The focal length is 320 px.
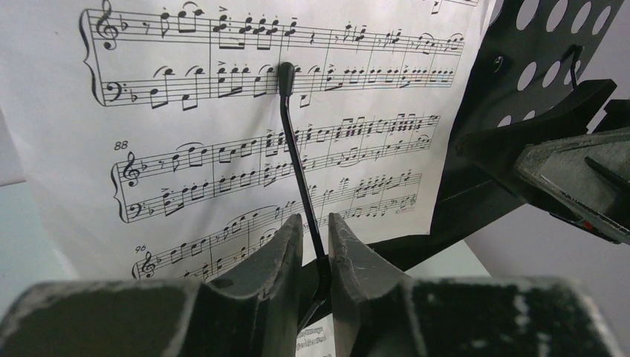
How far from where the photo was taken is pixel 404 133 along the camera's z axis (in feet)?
0.604

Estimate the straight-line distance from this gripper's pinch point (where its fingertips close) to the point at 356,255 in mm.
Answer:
59

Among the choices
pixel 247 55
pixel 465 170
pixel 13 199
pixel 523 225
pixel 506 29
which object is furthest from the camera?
pixel 523 225

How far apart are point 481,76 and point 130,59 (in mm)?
202

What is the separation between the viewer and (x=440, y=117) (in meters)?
0.195

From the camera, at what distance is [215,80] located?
0.104 metres

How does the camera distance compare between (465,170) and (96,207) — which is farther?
(465,170)

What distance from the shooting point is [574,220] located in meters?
0.208

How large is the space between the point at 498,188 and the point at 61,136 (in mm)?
328

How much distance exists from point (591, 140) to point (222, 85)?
0.179 metres

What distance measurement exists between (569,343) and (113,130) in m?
0.107

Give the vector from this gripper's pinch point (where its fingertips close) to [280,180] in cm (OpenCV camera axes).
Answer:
(-1.5, -1.7, -0.4)

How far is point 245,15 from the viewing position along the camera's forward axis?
99 mm

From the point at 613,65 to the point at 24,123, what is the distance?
0.837 m

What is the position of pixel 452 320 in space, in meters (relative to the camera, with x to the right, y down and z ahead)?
(0.014, 0.014, 0.032)

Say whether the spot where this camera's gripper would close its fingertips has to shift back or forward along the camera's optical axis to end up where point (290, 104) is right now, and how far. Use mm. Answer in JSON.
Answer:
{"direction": "back", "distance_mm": 22}

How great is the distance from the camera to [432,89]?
0.178 metres

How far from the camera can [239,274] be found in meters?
0.079

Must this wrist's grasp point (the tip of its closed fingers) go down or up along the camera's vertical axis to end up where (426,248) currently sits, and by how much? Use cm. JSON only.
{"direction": "down", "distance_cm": 3.2}

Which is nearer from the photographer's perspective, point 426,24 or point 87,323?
point 87,323

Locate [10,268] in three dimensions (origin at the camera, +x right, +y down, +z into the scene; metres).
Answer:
(-0.500, 0.144, 0.518)

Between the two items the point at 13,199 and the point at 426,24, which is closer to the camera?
the point at 426,24

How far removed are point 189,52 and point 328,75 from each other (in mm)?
58

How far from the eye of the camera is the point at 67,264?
3.94 inches

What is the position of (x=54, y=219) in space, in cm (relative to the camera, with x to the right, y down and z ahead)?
(-7.6, 1.2, 9.2)

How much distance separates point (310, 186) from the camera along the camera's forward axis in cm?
16.1

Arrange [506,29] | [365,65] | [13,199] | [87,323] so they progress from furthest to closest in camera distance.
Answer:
[13,199] → [506,29] → [365,65] → [87,323]
